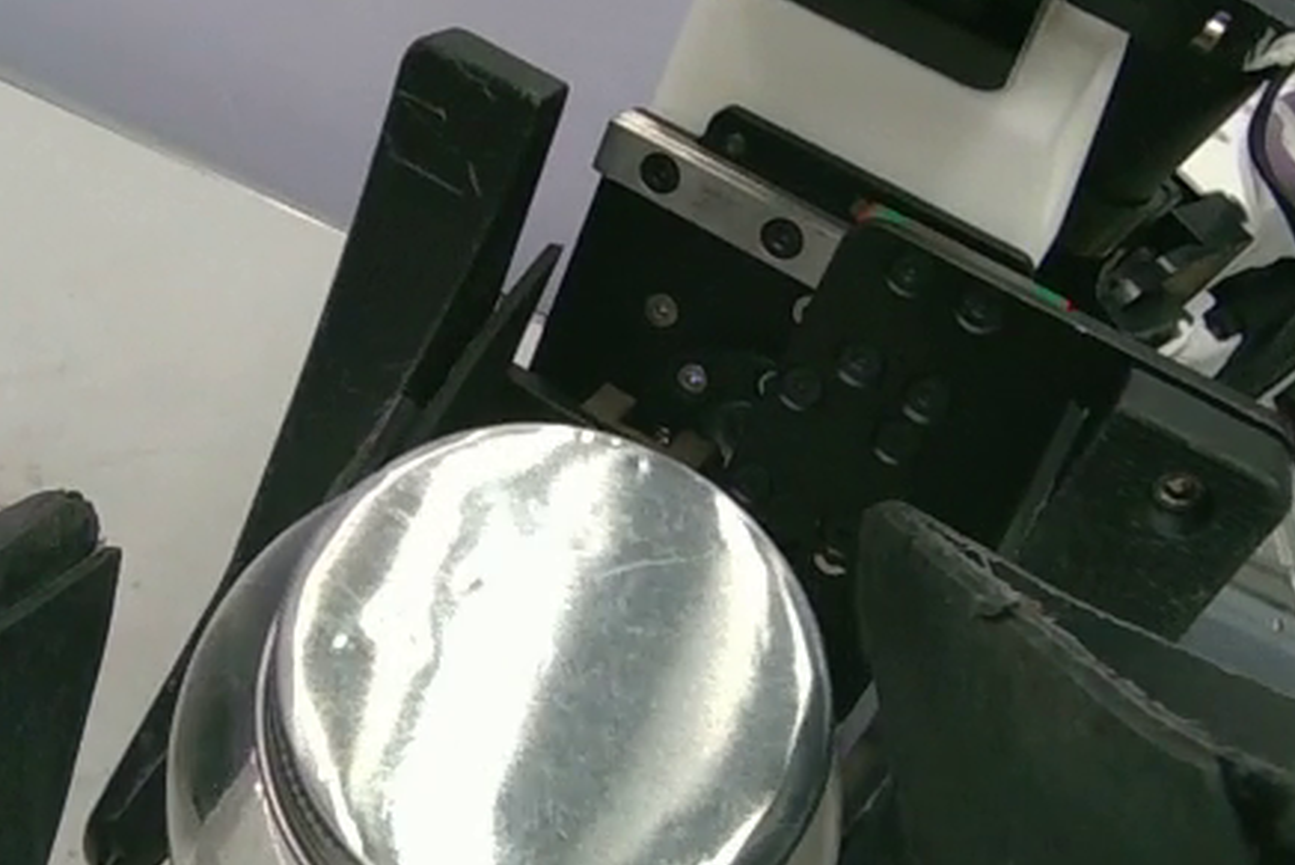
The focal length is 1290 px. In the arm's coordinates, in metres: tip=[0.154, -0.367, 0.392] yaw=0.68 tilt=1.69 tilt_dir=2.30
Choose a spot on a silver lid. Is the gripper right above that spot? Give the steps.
Silver lid: at (547, 702)
Where the gripper would land: (474, 521)
Offset right in the picture ≈ 0.002 m
Offset up in the picture ≈ -0.035 m
Picture right, in the arm's axes = (cos(yaw), sin(yaw)) = (cos(0.68), sin(0.68)) = (0.778, 0.629)
Picture up, in the arm's axes = (-sin(yaw), cos(yaw)) = (-0.629, 0.778)
Move = offset right · picture right + offset up · picture up = 0.002 · (0.778, 0.629) + (-0.035) · (-0.629, 0.778) = (0.024, -0.026) m
Target = tip + move = (0.154, -0.367) + (0.024, -0.026) = (0.178, -0.393) m
Distance to move = √(0.024² + (-0.026)²) = 0.035 m
Lined up (within 0.02 m)? 0.035 ≥ 0.02, so no
